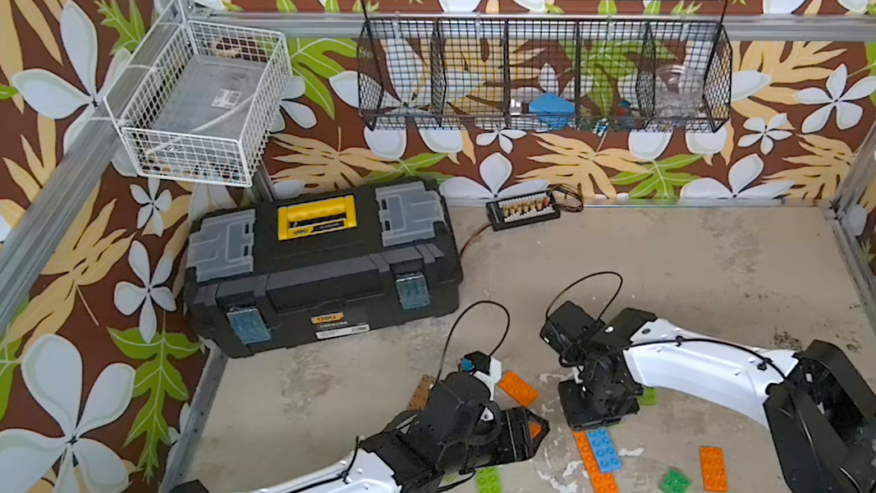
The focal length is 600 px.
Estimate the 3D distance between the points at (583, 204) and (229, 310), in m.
0.68
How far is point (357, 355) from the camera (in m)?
1.01
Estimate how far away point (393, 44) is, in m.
0.96
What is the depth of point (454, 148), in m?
1.18
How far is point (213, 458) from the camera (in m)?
0.91
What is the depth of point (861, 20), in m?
0.97
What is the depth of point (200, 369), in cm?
104.1
